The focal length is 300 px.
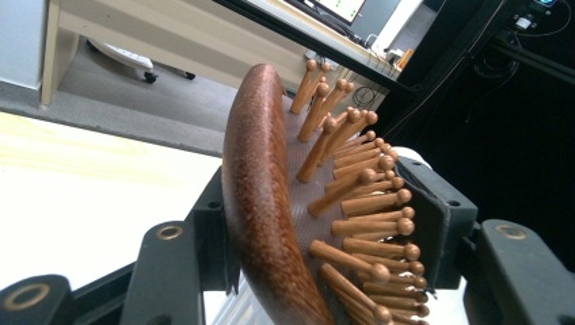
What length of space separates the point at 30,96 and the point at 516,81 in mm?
1871

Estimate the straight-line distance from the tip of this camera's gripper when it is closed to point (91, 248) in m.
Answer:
0.170

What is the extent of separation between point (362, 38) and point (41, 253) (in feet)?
5.403

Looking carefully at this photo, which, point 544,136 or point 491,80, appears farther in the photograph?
point 491,80

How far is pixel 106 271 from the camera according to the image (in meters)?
0.189

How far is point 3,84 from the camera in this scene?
102.5cm

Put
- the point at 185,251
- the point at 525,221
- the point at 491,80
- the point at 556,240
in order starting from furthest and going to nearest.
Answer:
1. the point at 491,80
2. the point at 525,221
3. the point at 556,240
4. the point at 185,251

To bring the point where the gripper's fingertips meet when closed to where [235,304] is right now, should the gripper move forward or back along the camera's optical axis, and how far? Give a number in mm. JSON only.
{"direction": "forward", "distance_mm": 28}

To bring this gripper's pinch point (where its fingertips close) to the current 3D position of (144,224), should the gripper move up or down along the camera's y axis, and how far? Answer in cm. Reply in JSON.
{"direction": "down", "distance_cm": 4.1}

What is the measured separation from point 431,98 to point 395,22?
3727 millimetres

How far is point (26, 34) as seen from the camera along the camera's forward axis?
965 mm

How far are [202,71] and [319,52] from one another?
1.766ft

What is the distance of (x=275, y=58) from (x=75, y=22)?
75.4 centimetres

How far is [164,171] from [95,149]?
6.7 centimetres

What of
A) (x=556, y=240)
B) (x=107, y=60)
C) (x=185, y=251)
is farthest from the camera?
(x=107, y=60)

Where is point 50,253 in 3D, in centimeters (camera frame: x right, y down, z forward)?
(-14.7, 5.7, 18.1)

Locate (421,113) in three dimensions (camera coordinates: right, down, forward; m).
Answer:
(0.582, -0.218, 1.286)

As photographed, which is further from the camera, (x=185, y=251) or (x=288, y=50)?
(x=288, y=50)

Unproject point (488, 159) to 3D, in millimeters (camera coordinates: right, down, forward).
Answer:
(839, -15, 1223)

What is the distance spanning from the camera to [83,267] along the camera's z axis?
184 millimetres

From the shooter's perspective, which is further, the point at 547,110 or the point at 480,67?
the point at 480,67

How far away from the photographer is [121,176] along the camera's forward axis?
0.266 metres

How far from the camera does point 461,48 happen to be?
45.98 inches

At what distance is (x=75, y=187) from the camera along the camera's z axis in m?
0.226

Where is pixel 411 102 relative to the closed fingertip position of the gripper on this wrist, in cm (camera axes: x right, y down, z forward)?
(53.5, -27.5, 118.3)

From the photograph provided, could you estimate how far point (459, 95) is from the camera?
1.275m

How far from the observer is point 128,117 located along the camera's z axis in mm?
1327
